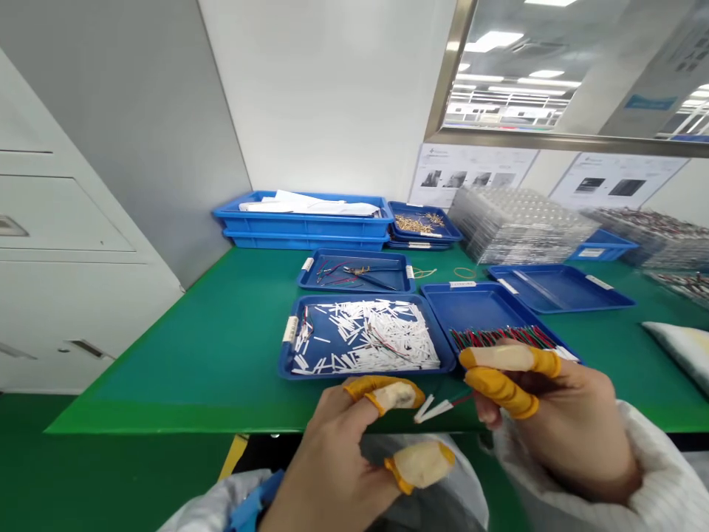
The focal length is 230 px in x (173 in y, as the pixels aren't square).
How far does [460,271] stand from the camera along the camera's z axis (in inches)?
20.01

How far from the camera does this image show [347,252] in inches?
21.17

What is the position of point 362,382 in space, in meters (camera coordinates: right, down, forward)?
(0.006, 0.115, 0.176)

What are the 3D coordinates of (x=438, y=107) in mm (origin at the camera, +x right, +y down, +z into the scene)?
(188, -475, 505)

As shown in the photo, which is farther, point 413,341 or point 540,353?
point 413,341

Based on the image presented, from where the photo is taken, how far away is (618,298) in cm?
41.6

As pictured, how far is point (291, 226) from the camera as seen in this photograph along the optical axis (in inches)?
19.68

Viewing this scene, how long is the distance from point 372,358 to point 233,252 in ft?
1.41

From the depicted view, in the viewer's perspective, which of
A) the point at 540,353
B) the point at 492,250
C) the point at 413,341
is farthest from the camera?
the point at 492,250

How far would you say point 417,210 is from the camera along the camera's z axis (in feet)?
2.19

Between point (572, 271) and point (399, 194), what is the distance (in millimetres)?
500

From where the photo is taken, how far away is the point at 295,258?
19.76 inches

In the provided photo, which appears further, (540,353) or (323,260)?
(323,260)

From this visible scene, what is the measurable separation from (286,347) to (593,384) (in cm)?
28.8

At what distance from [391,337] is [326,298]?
0.13m

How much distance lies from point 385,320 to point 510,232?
360 millimetres

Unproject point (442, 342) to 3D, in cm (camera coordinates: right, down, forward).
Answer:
(12.2, 14.1, 32.2)

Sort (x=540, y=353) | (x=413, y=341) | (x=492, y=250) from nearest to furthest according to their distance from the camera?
(x=540, y=353)
(x=413, y=341)
(x=492, y=250)

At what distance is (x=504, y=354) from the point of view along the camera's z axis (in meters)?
0.14

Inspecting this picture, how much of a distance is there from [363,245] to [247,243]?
267 mm

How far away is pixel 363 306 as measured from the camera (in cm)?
39.7

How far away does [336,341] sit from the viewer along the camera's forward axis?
0.34 m
